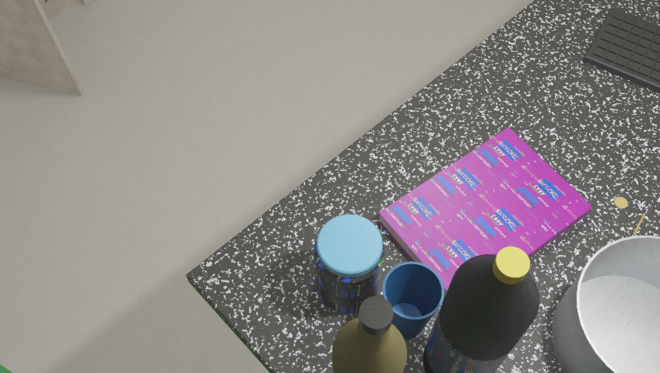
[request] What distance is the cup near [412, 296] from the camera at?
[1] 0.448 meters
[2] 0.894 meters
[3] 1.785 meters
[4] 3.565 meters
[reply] 2
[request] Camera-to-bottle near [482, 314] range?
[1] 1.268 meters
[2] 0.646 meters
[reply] 2
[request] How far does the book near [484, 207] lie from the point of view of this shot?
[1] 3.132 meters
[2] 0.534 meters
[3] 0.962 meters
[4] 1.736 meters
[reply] 3
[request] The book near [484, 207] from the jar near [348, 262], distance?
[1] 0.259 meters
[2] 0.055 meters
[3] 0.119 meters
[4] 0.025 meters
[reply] 1
